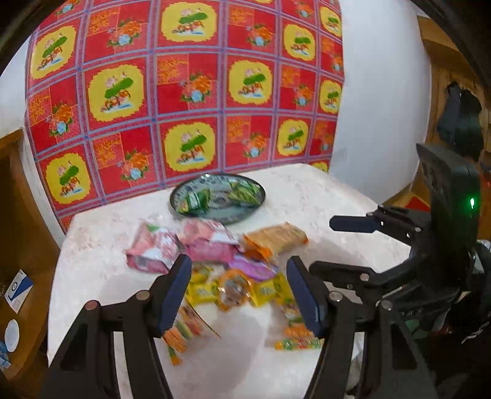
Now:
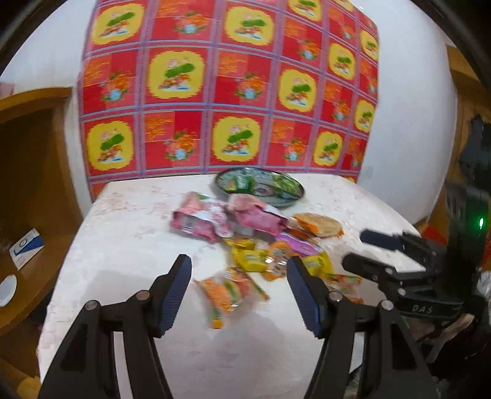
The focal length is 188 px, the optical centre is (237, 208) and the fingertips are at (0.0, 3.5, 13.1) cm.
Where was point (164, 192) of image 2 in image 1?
[123, 220]
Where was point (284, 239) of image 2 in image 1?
[238, 265]
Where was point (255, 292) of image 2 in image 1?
[206, 330]
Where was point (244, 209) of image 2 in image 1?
[190, 243]
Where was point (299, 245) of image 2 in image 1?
[253, 270]
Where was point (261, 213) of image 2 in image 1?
[208, 245]
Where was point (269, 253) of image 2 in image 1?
[221, 284]
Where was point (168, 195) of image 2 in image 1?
[128, 224]
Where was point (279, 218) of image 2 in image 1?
[228, 244]
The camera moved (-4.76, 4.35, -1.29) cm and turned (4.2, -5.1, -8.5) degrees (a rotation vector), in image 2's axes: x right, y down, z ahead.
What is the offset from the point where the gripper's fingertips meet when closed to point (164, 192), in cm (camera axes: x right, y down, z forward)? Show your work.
Same point in image 1: (123, 220)
Lens distortion: noticeable, but triangulation still works here
Without the rotation = (123, 220) rotated by (-4.2, 5.1, 8.5) degrees = (143, 218)
Parallax in y = 218 − 192 = 26 px
Pixels from centre = 218 − 208 = 10 px
Depth = (focal length × move down − pixels from centre × move ahead) ÷ parallax = (188 × 4.35 − 10 × (-1.29)) ÷ 26 = (817.8 − (-12.9)) ÷ 26 = 830.7 ÷ 26 = 32.0 cm
Right of the camera ≈ -13.2 cm
Down from the camera ≈ -3.0 cm
From the fingertips = (right, down, depth) − fingertips = (-13.2, -3.0, 32.0) − (0.0, 3.5, 13.1) = (-13.2, -6.5, 18.9) cm
Between the fingers? no
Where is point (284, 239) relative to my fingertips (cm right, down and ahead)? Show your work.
Same point in image 1: (238, 265)
Lens distortion: small
Without the rotation = (238, 265) rotated by (-4.2, 5.1, 8.5) degrees = (245, 281)
Parallax in y = 281 − 239 = 42 px
Pixels from centre = 281 − 208 = 73 px
Depth = (focal length × move down − pixels from centre × move ahead) ÷ parallax = (188 × 4.35 − 73 × (-1.29)) ÷ 42 = (817.8 − (-94.17)) ÷ 42 = 911.97 ÷ 42 = 21.7 cm
Right of the camera ≈ 5.6 cm
Down from the camera ≈ 3.7 cm
From the fingertips = (right, down, depth) − fingertips = (5.6, 3.7, 21.7) − (0.0, 3.5, 13.1) = (5.6, 0.2, 8.6) cm
Between the fingers? no
